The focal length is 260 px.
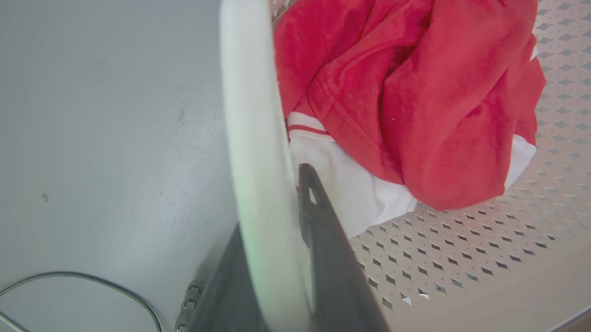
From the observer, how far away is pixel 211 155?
0.406 m

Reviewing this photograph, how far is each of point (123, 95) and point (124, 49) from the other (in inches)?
2.66

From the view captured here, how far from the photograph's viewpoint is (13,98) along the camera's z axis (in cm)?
35.3

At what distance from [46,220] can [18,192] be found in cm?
5.9

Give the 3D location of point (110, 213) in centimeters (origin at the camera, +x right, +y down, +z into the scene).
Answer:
(-29.4, 7.5, 39.8)

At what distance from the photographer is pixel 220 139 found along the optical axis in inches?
15.95

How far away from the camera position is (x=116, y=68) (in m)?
0.369

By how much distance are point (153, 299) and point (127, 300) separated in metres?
0.041

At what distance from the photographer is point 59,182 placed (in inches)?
14.92

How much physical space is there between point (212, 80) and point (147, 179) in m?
0.188

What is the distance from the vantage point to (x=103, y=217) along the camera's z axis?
0.398 m

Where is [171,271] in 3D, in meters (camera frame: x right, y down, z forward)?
(-0.208, 0.178, 0.429)

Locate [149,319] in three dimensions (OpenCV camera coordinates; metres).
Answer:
(-0.254, 0.267, 0.439)

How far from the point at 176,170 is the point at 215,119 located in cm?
10.1

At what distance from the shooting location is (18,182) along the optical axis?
1.211ft

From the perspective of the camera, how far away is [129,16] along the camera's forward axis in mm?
362

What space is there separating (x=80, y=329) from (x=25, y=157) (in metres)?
0.302

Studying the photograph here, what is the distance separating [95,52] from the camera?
1.184ft
